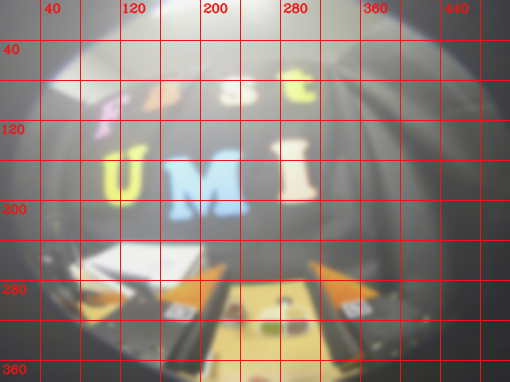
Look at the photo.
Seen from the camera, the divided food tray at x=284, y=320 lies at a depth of 38.3 cm.
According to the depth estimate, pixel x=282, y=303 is 47.8 cm from the camera.
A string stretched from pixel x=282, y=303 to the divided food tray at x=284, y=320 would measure 9.5 cm.
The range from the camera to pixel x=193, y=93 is 68.9 cm.
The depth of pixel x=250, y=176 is 70.8 cm.
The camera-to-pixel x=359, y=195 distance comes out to 65.5 cm.
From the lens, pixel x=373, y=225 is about 60.7 cm away.
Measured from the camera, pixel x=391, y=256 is 48.9 cm away.
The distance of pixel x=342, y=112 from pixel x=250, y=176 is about 58.3 cm.
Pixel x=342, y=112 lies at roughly 67.8 cm from the camera.
